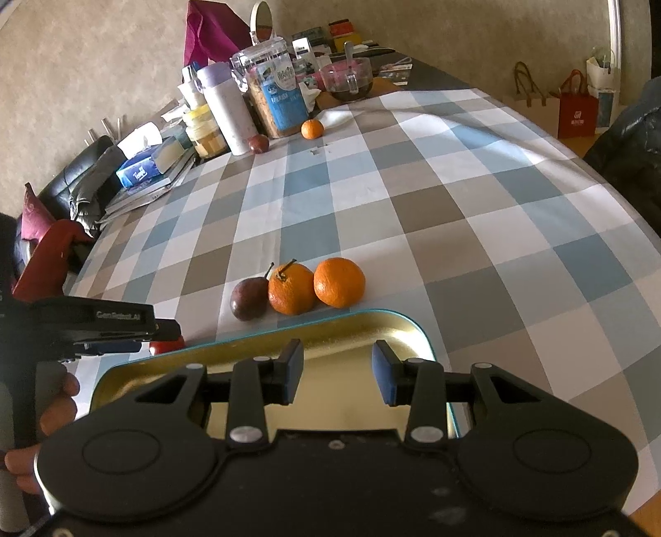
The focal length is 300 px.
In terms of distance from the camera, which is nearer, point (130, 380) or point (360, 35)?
point (130, 380)

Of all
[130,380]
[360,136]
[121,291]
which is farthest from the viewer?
[360,136]

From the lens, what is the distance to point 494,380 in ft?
0.252

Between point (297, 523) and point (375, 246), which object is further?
point (375, 246)

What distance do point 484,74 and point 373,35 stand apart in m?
0.683

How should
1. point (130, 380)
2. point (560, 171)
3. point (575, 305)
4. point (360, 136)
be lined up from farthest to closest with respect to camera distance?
1. point (360, 136)
2. point (560, 171)
3. point (130, 380)
4. point (575, 305)

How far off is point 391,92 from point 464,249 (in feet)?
1.399

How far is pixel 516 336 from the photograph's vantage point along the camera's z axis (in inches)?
7.45

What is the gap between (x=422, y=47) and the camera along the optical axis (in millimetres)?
1272

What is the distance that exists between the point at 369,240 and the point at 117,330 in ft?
0.741

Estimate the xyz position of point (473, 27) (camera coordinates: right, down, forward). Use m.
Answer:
(0.739, -1.329, 1.162)

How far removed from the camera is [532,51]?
3.981 feet

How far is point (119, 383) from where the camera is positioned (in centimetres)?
23.2

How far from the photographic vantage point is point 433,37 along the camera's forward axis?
48.32 inches

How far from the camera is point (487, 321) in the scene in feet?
0.671

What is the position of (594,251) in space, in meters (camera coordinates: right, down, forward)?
(0.231, -0.018, 0.207)

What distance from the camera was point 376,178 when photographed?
359mm

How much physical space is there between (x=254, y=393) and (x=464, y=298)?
0.192 meters

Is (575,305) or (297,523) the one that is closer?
(297,523)

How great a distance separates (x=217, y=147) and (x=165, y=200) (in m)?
0.157

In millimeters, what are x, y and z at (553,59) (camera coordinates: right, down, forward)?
(1355, -1331, 1219)

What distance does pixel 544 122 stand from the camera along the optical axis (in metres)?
1.435

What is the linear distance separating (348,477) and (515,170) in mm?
364
